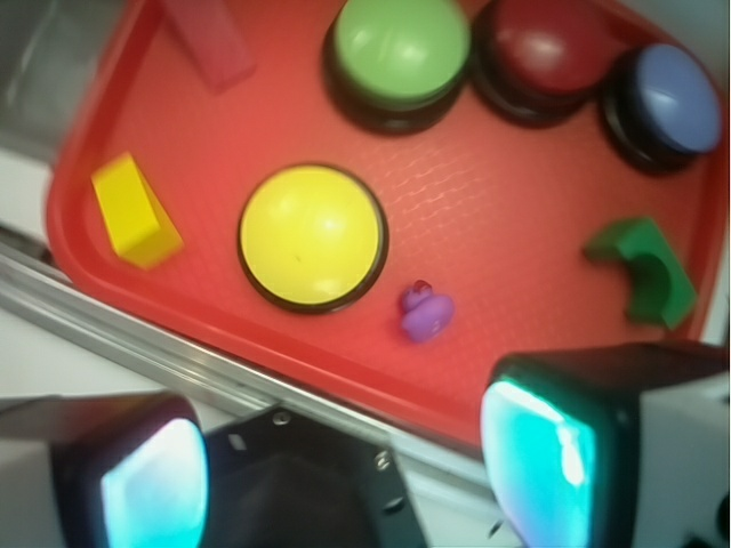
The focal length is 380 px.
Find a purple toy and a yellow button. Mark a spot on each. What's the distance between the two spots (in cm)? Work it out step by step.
Purple toy: pixel (430, 311), depth ≈ 20.7 cm
Yellow button: pixel (313, 236), depth ≈ 18.8 cm
Offset across the image ≈ 7.3 cm
Depth offset = 20.7 − 18.8 = 1.9 cm
Total distance = √(offset across the image² + depth offset²) = √(7.3² + 1.9²) = 7.5 cm
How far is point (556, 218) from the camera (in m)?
0.231
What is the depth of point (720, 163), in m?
0.231
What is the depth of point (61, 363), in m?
0.212
